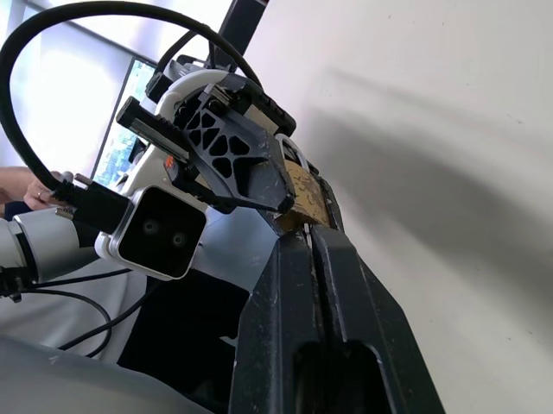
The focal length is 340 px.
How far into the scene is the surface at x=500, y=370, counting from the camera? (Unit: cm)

Depth: 14.0cm.

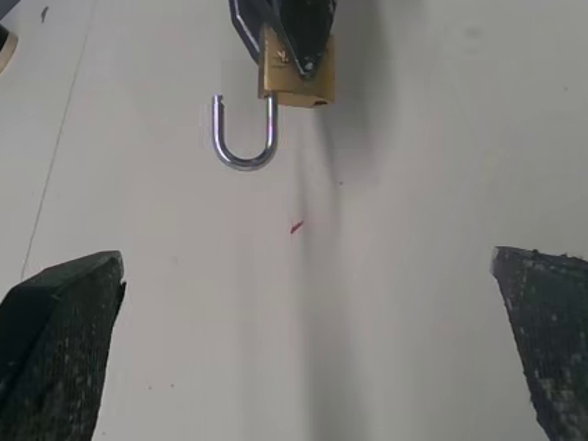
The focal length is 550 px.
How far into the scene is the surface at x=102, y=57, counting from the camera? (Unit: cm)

Depth: 42.1cm.

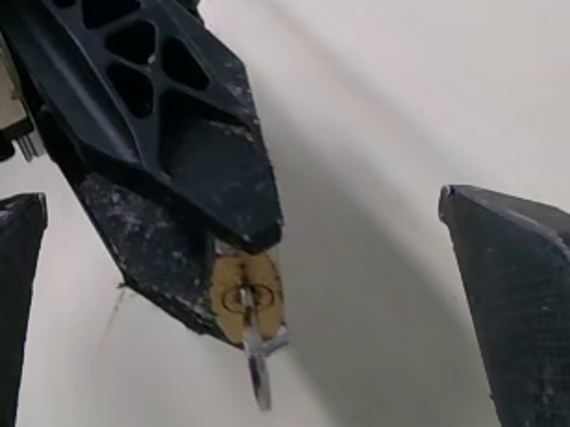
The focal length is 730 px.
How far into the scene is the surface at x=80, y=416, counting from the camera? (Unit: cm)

Depth: 22.9cm.

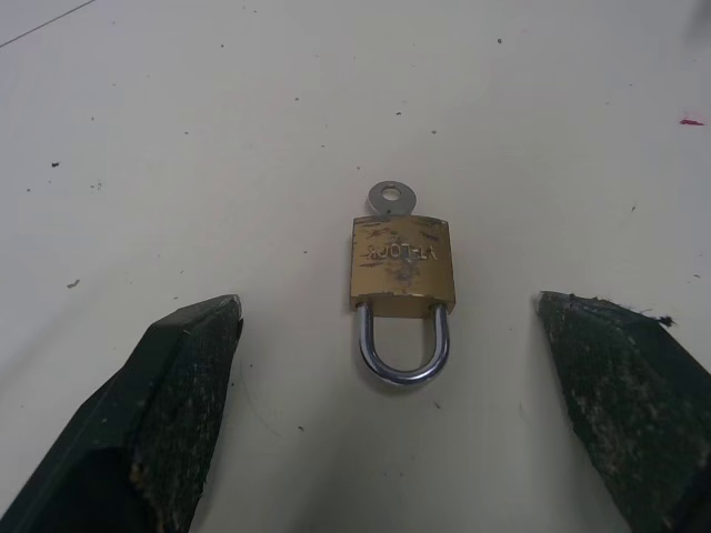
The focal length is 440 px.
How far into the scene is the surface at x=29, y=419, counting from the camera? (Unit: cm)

Depth: 9.7cm.

